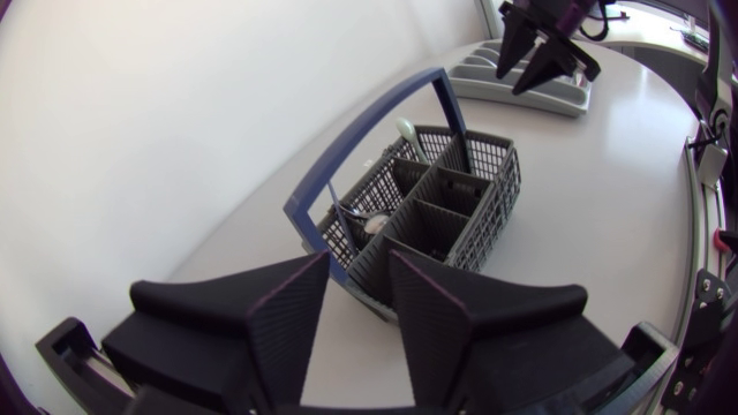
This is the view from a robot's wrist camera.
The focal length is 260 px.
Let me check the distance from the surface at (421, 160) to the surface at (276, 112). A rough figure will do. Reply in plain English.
The 3D distance between the surface at (421, 160) and the surface at (276, 112) comes to 48 centimeters.
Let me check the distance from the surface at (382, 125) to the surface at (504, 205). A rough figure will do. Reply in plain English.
The 3D distance between the surface at (382, 125) and the surface at (504, 205) comes to 43 centimeters.
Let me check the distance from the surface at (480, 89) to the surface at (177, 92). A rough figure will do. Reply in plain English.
The 3D distance between the surface at (480, 89) and the surface at (177, 92) comes to 71 centimeters.
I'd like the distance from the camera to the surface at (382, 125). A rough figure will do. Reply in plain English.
Along the camera's viewing axis, the surface at (382, 125) is 63 centimeters out.
